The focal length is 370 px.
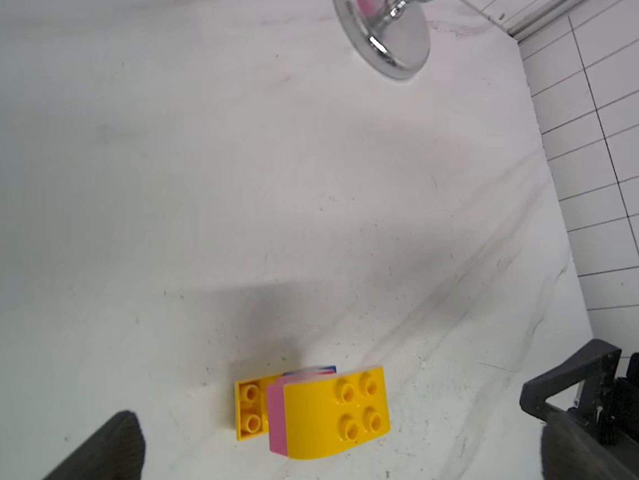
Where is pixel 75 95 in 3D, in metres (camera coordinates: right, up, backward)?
(-0.150, 0.084, -0.240)

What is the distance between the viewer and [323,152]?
357 millimetres

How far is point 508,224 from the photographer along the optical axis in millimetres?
555

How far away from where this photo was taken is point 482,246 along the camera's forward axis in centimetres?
49.6

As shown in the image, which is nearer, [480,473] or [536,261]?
[480,473]

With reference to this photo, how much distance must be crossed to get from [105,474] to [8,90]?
0.753ft

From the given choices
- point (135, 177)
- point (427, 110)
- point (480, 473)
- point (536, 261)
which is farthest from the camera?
point (536, 261)

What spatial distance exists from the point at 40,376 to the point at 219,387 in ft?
0.316

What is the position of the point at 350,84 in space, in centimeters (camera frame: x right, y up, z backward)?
(3.6, 16.0, -40.3)

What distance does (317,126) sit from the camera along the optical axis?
361mm

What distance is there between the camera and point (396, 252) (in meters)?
0.390

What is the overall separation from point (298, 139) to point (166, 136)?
0.381 feet

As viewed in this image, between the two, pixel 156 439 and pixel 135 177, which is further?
pixel 135 177

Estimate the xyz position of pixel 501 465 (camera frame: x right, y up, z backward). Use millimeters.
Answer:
(205, -235, -419)

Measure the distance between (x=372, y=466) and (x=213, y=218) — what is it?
22.7cm

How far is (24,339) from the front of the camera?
205 millimetres

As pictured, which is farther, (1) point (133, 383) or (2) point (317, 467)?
(2) point (317, 467)

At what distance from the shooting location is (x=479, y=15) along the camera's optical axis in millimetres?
658

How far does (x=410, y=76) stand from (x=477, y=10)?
31.5cm

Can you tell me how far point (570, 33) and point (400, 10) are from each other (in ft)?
1.493

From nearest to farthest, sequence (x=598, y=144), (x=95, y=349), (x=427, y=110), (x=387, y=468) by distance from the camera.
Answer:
(x=95, y=349) → (x=387, y=468) → (x=427, y=110) → (x=598, y=144)

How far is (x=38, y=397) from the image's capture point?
0.204 meters

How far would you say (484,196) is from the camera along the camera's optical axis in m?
0.529
